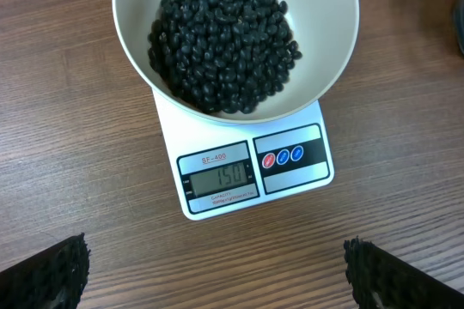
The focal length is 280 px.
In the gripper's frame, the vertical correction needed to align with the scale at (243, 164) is 51 mm down.
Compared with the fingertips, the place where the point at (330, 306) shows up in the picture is lower.
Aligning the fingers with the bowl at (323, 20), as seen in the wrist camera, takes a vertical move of 72 mm up.
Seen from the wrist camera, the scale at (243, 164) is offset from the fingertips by 18 mm to the right.
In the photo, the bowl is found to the right of the gripper.
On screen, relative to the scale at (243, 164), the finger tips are lower.
